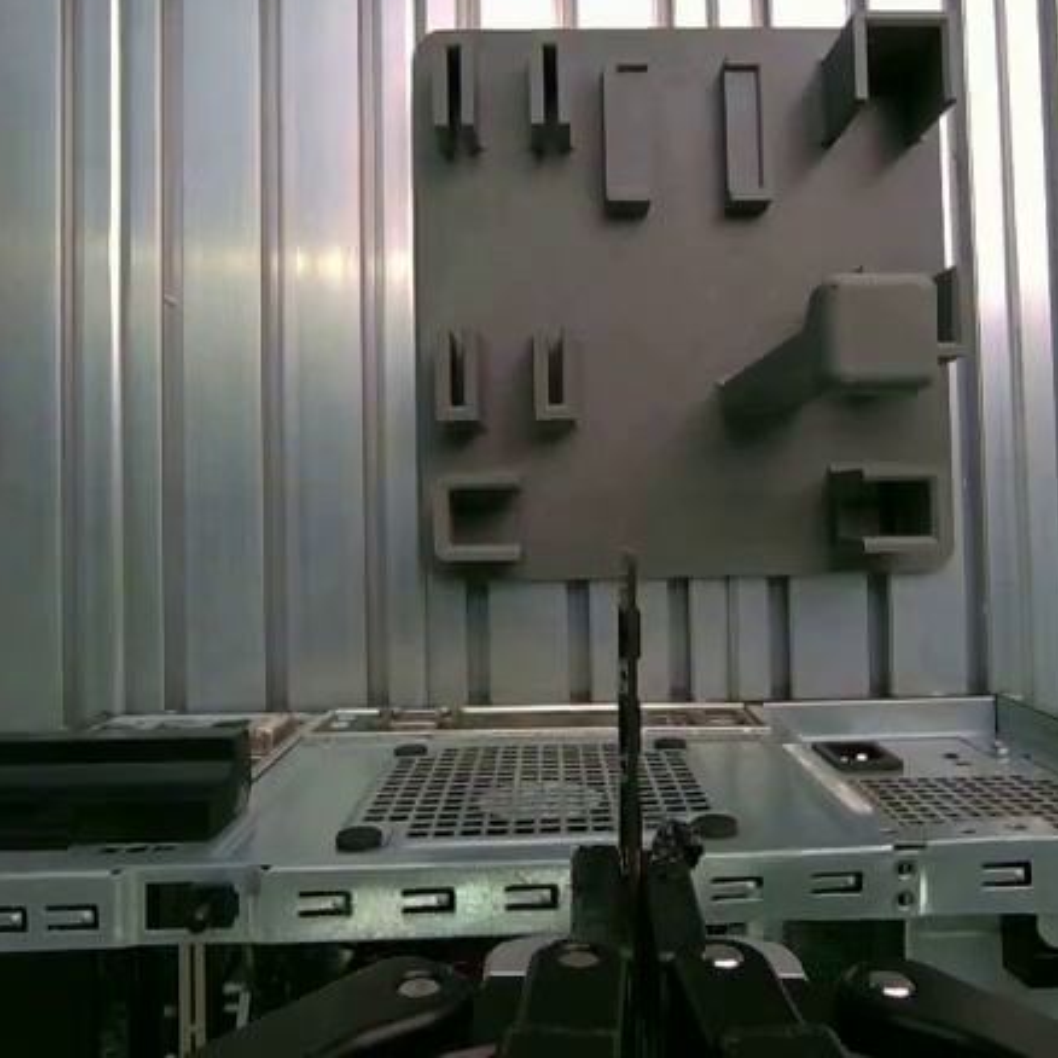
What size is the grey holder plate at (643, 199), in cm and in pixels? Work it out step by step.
True size ~ 21.4 cm
Edge pixels: (679, 33), (699, 576)
Apparent size = sqrt((699 - 679)**2 + (576 - 33)**2) = 543 px
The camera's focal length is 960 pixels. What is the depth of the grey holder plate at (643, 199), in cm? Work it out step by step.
Distance from the camera = focal length * true size / apparent size = 960 * 21.4 / 543 = 37.8 cm
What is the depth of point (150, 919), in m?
0.202
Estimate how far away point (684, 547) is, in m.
0.372
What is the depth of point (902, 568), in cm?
37.5
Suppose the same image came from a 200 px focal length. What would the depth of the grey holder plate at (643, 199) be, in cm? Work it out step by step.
Distance from the camera = focal length * true size / apparent size = 200 * 21.4 / 543 = 7.9 cm
